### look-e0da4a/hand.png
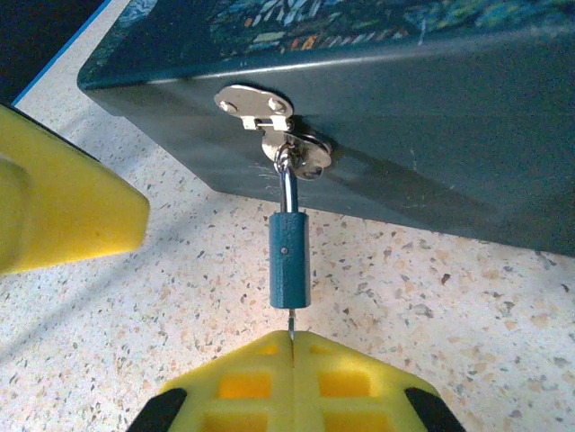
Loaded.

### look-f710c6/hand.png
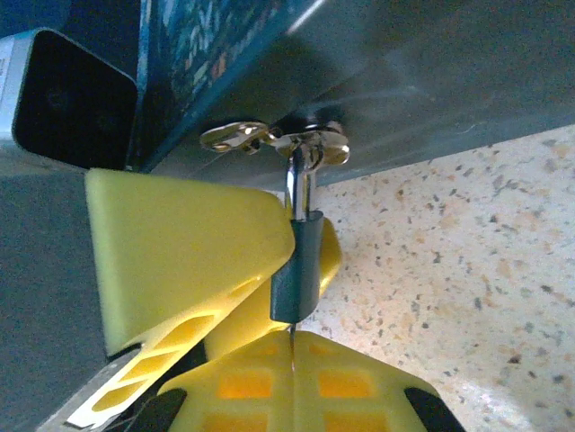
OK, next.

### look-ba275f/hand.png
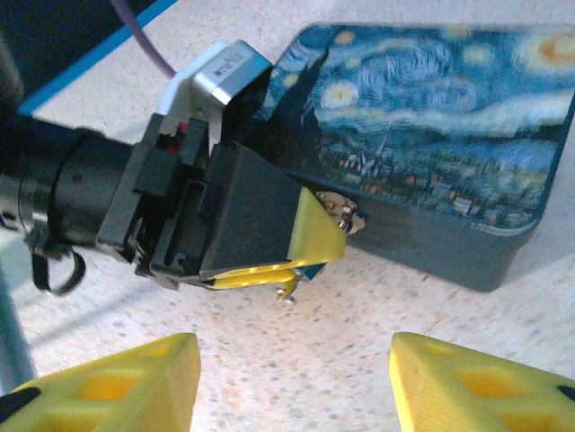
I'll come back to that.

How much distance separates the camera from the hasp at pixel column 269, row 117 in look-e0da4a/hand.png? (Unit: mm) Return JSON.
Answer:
{"answer_mm": 85}
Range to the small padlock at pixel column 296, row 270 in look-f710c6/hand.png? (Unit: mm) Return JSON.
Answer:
{"answer_mm": 87}
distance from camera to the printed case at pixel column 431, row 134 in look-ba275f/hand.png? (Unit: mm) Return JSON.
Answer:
{"answer_mm": 171}
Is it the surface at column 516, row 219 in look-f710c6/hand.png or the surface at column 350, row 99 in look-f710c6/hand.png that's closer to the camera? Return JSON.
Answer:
{"answer": "surface at column 350, row 99 in look-f710c6/hand.png"}
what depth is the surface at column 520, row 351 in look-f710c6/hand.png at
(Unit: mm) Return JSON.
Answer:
{"answer_mm": 85}
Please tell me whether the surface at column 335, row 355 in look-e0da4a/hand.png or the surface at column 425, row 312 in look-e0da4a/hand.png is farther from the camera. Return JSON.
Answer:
{"answer": "surface at column 425, row 312 in look-e0da4a/hand.png"}
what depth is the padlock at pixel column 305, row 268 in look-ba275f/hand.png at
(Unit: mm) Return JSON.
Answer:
{"answer_mm": 175}
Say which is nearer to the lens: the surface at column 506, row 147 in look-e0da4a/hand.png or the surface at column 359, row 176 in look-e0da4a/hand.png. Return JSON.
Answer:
{"answer": "surface at column 506, row 147 in look-e0da4a/hand.png"}
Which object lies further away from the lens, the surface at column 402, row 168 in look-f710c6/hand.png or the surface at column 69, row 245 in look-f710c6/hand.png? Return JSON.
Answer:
{"answer": "surface at column 402, row 168 in look-f710c6/hand.png"}
